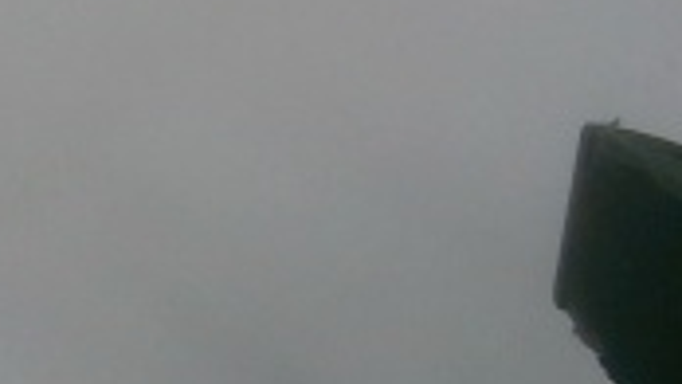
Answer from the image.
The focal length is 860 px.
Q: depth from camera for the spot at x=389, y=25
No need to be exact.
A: ~27 cm.
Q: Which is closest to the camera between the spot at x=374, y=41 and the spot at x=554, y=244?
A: The spot at x=554, y=244.
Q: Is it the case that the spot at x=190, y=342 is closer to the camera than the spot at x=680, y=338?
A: No.
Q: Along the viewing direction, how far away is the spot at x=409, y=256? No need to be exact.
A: ~22 cm.
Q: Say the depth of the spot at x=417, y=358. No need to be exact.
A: ~20 cm.
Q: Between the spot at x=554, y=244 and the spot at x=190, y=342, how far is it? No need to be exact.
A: ~9 cm.
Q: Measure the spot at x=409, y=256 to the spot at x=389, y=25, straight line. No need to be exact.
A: ~8 cm.
